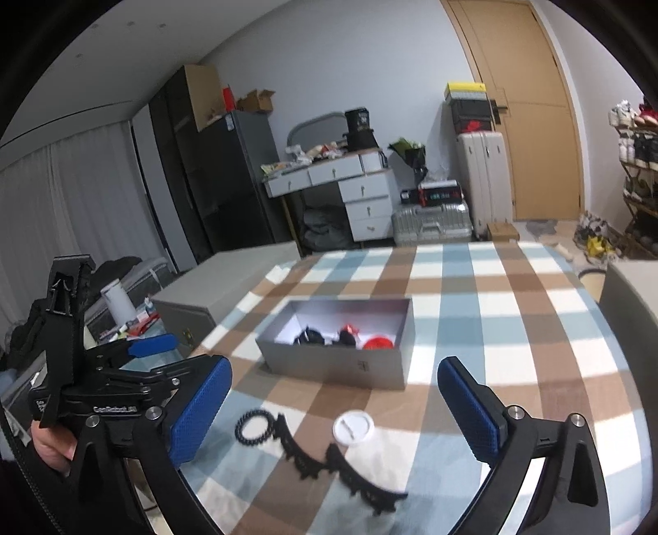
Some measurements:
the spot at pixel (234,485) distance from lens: 7.2 inches
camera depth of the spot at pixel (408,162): 66.4 inches
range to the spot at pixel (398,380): 9.8 inches
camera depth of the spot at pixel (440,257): 20.6 inches
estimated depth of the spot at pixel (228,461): 8.3 inches
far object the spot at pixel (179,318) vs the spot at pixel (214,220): The spot at pixel (214,220)
